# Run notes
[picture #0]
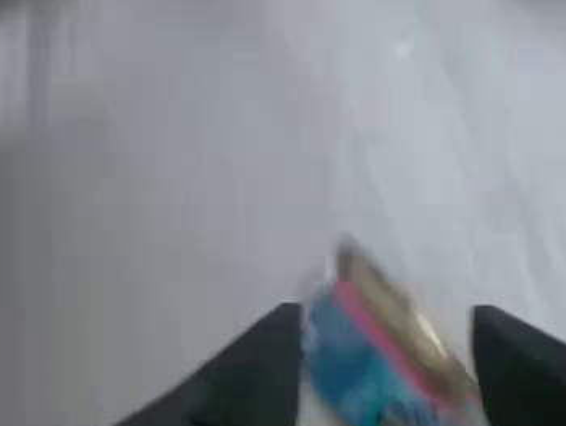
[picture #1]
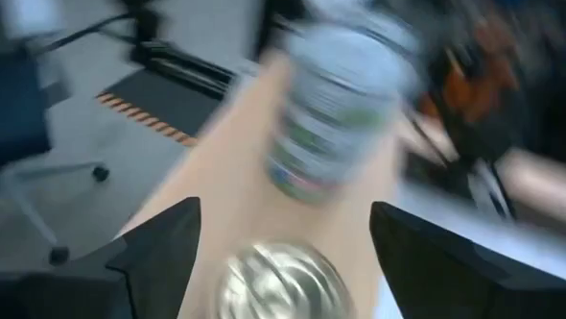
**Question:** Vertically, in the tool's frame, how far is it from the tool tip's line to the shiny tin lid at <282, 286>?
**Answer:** 8 cm down

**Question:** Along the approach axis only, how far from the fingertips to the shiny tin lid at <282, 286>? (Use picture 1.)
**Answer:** Roughly 5 cm

